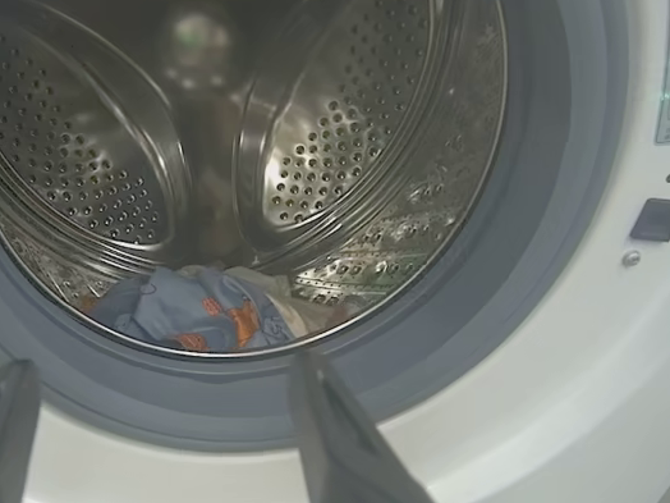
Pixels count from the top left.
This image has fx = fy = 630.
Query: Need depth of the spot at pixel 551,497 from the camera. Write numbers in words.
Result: forty centimetres
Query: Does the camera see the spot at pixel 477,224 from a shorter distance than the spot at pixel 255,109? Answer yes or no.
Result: yes
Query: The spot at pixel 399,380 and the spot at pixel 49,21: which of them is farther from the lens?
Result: the spot at pixel 49,21
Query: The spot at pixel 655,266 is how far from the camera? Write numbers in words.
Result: thirty-five centimetres
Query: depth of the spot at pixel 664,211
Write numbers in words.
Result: thirty-three centimetres
